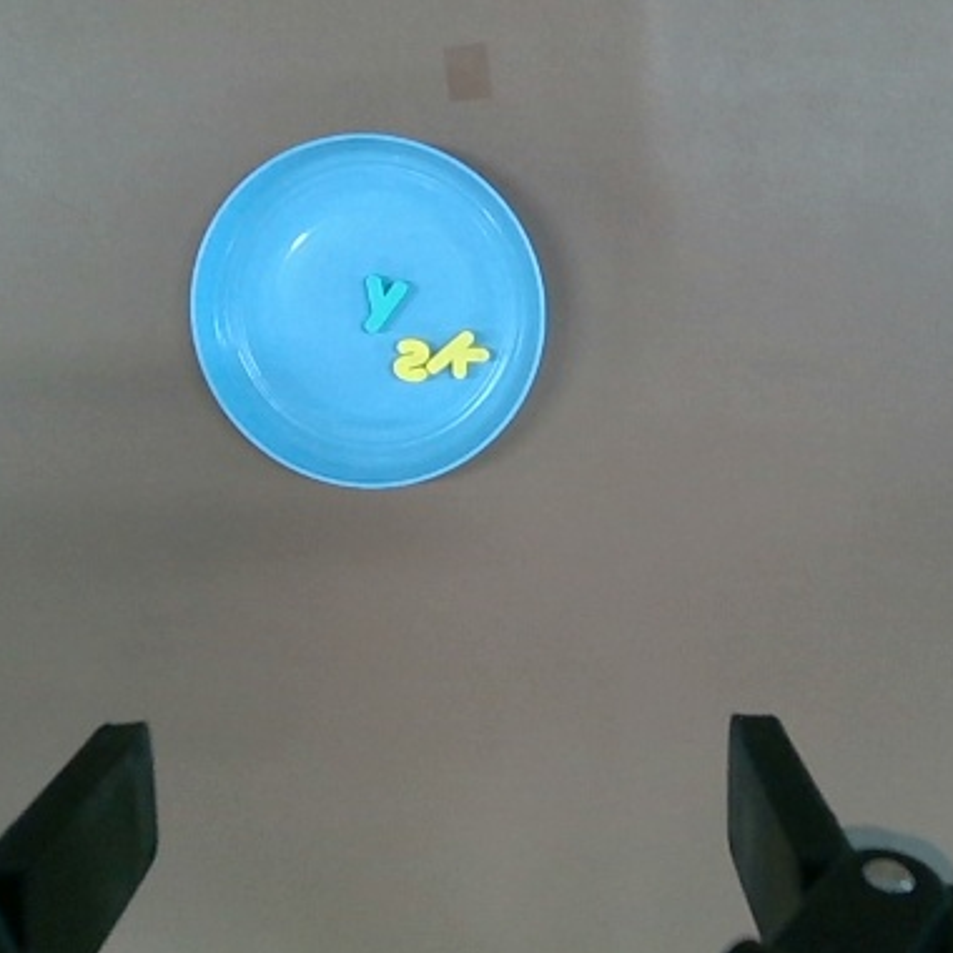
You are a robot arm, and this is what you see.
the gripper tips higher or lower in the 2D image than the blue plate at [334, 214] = lower
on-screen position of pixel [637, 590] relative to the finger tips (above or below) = above
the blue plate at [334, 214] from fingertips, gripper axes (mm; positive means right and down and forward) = -88, -116, 397
